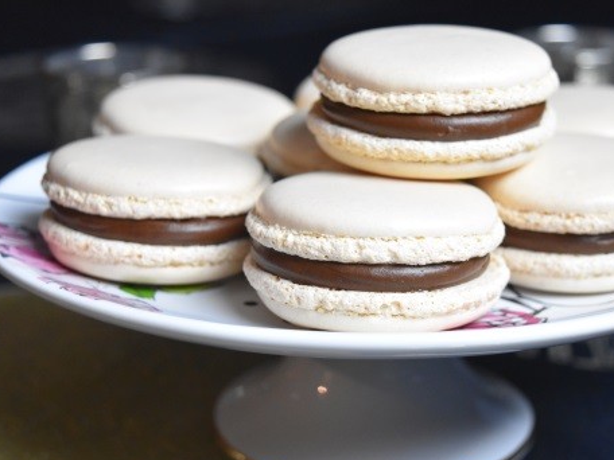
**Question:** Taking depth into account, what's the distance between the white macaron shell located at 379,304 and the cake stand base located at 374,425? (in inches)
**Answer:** 1.8 inches

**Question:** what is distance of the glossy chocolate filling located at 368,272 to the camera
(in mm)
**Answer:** 341 millimetres

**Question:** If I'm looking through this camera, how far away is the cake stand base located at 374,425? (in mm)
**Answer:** 380 millimetres

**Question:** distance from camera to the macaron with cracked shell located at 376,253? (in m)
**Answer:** 0.339 metres

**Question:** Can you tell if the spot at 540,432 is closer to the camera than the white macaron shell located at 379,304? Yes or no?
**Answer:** no

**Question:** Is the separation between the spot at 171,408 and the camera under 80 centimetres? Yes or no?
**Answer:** yes

